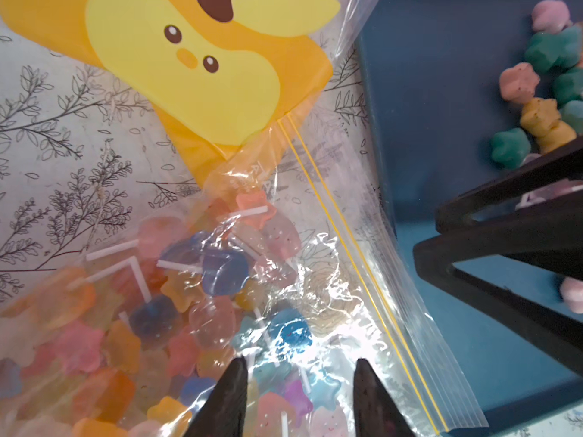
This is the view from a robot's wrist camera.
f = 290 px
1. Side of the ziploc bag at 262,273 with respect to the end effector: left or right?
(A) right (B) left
(B) left
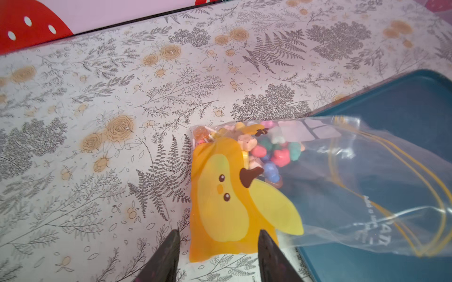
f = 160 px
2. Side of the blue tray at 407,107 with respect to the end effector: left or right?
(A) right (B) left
(A) right
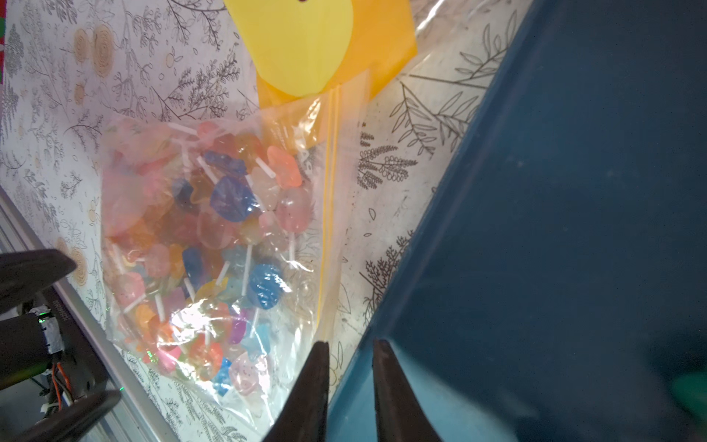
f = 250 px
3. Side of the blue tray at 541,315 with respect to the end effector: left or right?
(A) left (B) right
(B) right
